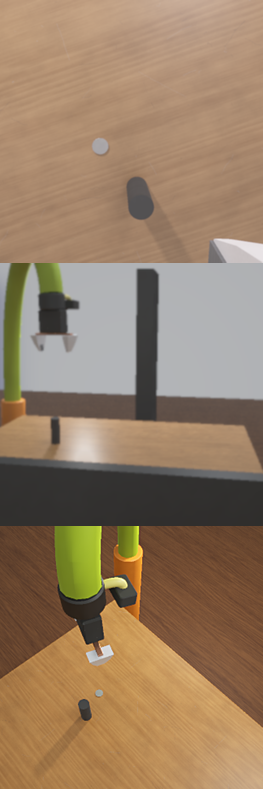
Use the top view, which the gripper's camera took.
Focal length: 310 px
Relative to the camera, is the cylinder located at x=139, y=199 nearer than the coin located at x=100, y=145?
yep
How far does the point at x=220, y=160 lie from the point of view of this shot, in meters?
0.362 m
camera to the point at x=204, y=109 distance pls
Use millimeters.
355 mm
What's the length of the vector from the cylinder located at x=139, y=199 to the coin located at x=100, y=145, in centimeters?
8.9 cm
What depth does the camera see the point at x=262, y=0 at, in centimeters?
34.5 cm
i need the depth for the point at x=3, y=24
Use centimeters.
33.6 cm
